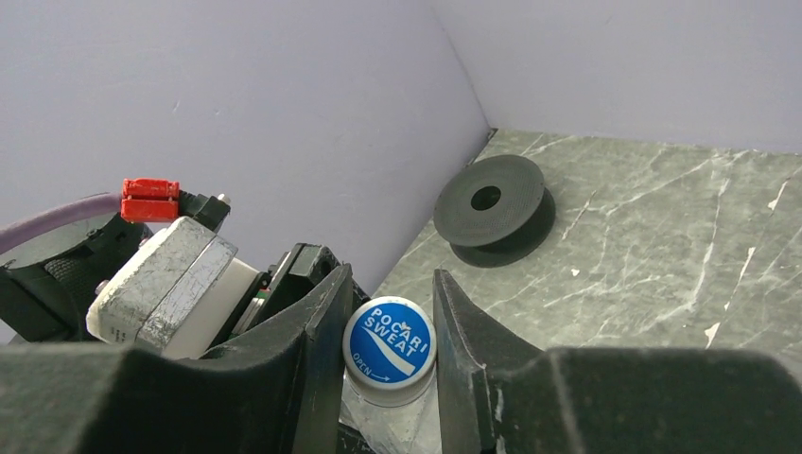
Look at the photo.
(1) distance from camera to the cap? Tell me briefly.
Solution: Approximately 12.1 centimeters.
